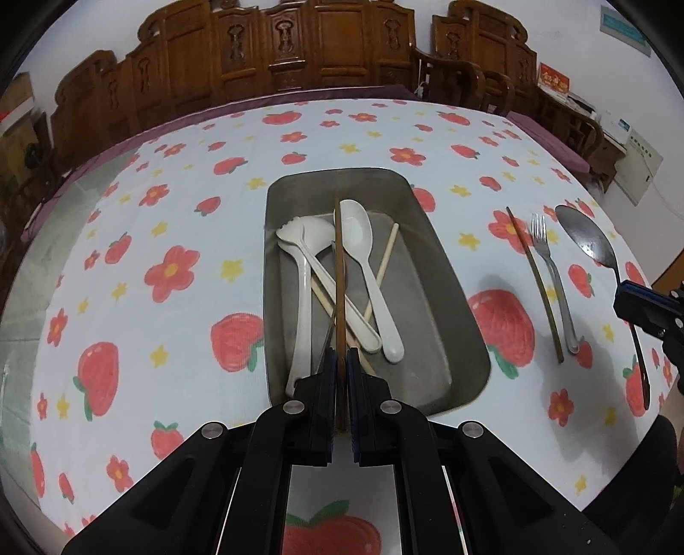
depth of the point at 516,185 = 32.3 cm
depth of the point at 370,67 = 86.6 cm
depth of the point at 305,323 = 19.3 cm
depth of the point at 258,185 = 30.0 cm
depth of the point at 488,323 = 19.9 cm
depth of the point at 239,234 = 25.3 cm
